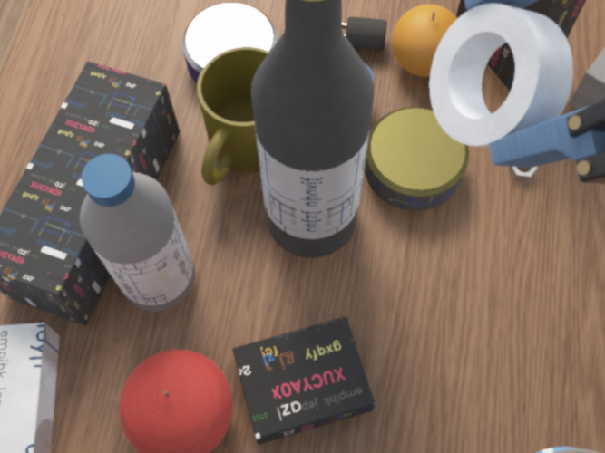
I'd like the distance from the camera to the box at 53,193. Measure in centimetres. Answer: 56.0 centimeters
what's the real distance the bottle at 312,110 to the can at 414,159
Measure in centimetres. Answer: 20.1 centimeters
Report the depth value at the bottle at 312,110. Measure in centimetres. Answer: 43.4 centimeters
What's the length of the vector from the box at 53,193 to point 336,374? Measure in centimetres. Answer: 25.0 centimeters
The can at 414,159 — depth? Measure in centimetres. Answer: 61.6 centimeters
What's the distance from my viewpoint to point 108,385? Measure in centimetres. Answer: 57.7 centimeters
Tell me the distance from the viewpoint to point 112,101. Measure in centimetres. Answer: 59.3 centimeters
